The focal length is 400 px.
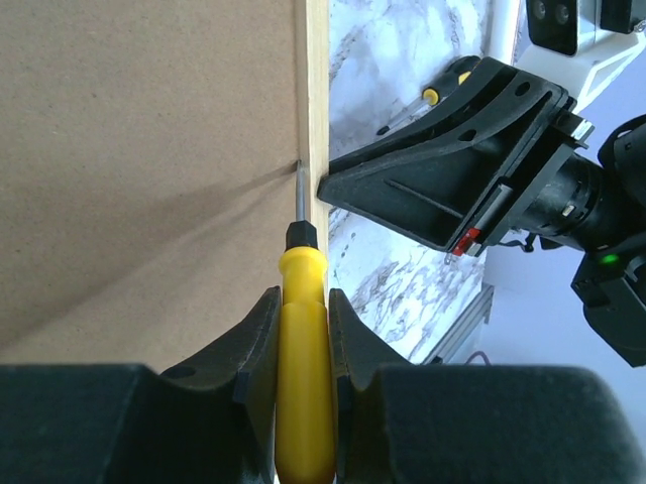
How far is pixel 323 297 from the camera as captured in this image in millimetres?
131

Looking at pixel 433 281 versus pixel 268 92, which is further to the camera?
pixel 433 281

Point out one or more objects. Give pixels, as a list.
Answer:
- yellow-handled screwdriver (303, 343)

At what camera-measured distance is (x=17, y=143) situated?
4.73 inches

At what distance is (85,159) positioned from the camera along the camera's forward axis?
135 millimetres

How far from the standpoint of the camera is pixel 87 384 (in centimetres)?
3.3

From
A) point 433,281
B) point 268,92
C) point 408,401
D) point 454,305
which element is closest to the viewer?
point 408,401

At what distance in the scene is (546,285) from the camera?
0.669 meters

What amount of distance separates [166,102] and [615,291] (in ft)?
0.908

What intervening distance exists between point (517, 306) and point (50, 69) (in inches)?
29.93

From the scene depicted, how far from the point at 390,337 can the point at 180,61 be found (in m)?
0.375

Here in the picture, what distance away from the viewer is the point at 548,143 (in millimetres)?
205

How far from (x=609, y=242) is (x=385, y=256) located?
7.23 inches

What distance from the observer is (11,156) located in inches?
4.73

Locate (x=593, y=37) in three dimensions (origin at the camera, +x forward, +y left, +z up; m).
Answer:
(0.196, -0.134, 0.105)

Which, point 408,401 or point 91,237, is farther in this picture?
point 91,237

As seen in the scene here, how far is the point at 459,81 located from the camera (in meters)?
0.359

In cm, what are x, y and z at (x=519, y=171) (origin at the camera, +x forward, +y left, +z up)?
(21.5, -10.6, 4.1)
